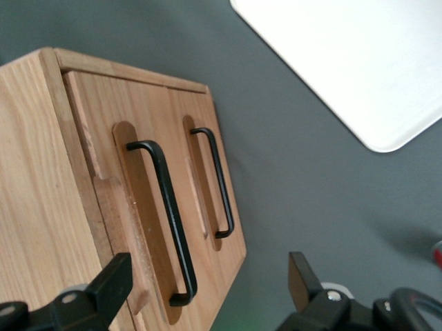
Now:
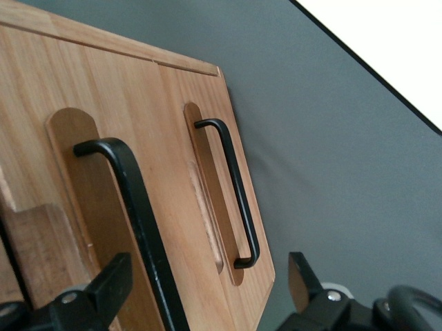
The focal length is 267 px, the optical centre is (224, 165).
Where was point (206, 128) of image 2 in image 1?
[197, 134]
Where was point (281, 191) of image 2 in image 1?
[252, 185]
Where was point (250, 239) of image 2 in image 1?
[227, 216]
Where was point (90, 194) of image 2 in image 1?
[134, 173]
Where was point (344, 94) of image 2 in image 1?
[300, 113]
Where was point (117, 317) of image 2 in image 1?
[148, 248]
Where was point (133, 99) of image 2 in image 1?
[153, 114]
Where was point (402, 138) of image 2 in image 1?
[340, 148]
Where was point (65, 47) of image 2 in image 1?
[119, 83]
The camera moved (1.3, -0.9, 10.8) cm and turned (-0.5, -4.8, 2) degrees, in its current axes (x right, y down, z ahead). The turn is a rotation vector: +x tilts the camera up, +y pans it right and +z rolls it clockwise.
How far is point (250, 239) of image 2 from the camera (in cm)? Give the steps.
In image 1: (227, 216)
Lens distortion: small
Without the rotation = (227, 216) rotated by (0.5, 4.8, -2) degrees = (251, 213)
Disparity in y = 213 − 239 = -26 px
Pixels from centre = 213 − 165 = 48 px
Depth = (focal length × move down − pixels from centre × move ahead) / disparity = (267 × (-0.9) − 48 × 10.8) / (-26) = (-240.3 − 518.4) / (-26) = -758.7 / (-26) = 29.2 cm
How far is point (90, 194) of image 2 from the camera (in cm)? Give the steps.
In image 1: (134, 173)
Lens distortion: small
Without the rotation = (134, 173) rotated by (0.5, 4.8, -2) degrees = (159, 173)
Disparity in x = 159 − 90 = 69 px
Pixels from centre = 159 − 224 = -65 px
Depth = (focal length × move right − pixels from centre × move ahead) / disparity = (267 × 1.3 − (-65) × 10.8) / 69 = (347.1 − (-702)) / 69 = 1049.1 / 69 = 15.2 cm
